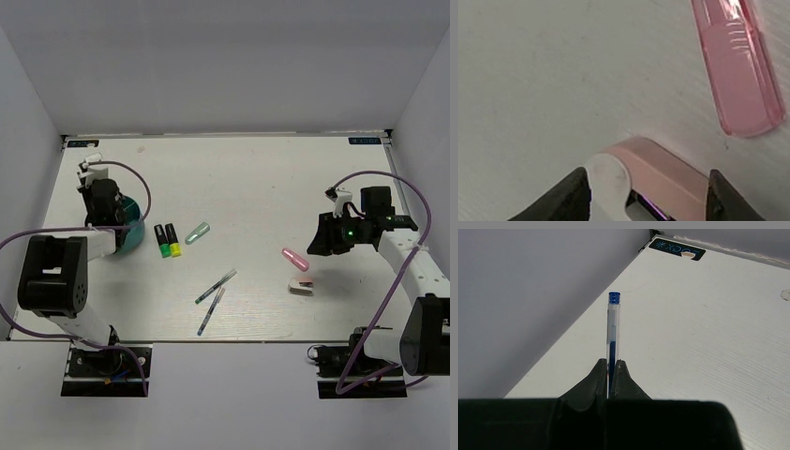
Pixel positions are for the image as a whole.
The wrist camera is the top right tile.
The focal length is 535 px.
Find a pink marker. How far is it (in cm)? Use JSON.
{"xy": [734, 37], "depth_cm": 21.9}
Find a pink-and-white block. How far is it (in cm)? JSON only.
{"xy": [668, 183], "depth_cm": 23.4}
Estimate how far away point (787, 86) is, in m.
0.224
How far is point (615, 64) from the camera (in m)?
0.261
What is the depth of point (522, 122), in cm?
29.7
